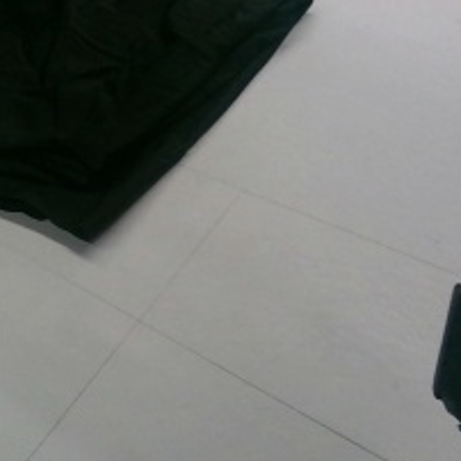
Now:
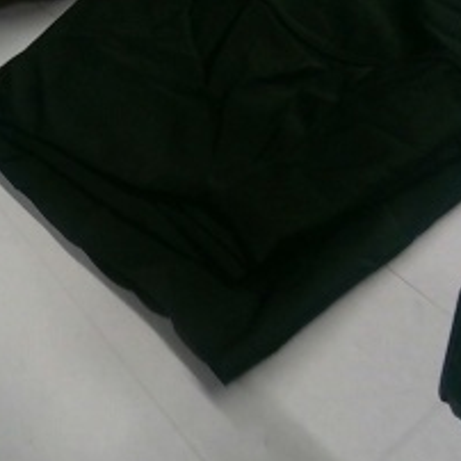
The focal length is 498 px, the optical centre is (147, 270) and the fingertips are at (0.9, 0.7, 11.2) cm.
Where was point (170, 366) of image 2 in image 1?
[49, 246]
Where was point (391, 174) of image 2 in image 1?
[167, 109]
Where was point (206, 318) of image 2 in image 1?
[68, 209]
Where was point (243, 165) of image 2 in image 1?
[76, 124]
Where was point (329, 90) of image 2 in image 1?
[123, 74]
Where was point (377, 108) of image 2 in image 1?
[152, 77]
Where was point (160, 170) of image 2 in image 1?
[20, 137]
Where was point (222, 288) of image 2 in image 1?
[76, 192]
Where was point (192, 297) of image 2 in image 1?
[57, 201]
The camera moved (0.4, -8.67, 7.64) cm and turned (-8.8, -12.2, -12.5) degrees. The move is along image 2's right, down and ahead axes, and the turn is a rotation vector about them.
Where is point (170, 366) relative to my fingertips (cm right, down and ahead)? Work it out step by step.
In image 1: (49, 246)
Lens distortion: small
Corrected for the turn = (49, 246) rotated by (8.8, 12.2, 12.5) degrees = (171, 160)
Shift in y = 160 − 366 = -206 px
Pixels from centre = 160 − 270 = -110 px
Depth = (focal length × move down − pixels from centre × move ahead) ÷ shift = (498 × (-8.67) − (-110) × 7.64) ÷ (-206) = (-4317.66 − (-840.4)) ÷ (-206) = -3477.26 ÷ (-206) = 16.9 cm
Right of the camera = (x − centre x) × depth ÷ focal length = (170 − 147) × 16.9 ÷ 498 = 0.8 cm
Down from the camera = (y − centre y) × depth ÷ focal length = (366 − 270) × 16.9 ÷ 498 = 3.3 cm
From the fingertips = (right, down, depth) − fingertips = (0.8, 3.3, 16.9) − (0.9, 0.7, 11.2) = (-0.1, 2.6, 5.7) cm
Between the fingers? no
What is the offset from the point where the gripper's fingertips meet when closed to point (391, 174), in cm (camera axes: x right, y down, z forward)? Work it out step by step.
In image 1: (167, 109)
Lens distortion: small
Corrected for the turn = (167, 109) rotated by (8.8, 12.2, 12.5) degrees = (328, 32)
Shift in y = 32 − 174 = -142 px
Pixels from centre = 32 − 270 = -238 px
Depth = (focal length × move down − pixels from centre × move ahead) ÷ shift = (498 × (-8.67) − (-238) × 7.64) ÷ (-142) = (-4317.66 − (-1818.32)) ÷ (-142) = -2499.34 ÷ (-142) = 17.6 cm
Right of the camera = (x − centre x) × depth ÷ focal length = (391 − 147) × 17.6 ÷ 498 = 8.6 cm
Down from the camera = (y − centre y) × depth ÷ focal length = (174 − 270) × 17.6 ÷ 498 = -3.4 cm
From the fingertips = (right, down, depth) − fingertips = (8.6, -3.4, 17.6) − (0.9, 0.7, 11.2) = (7.7, -4.1, 6.4) cm
Between the fingers? no
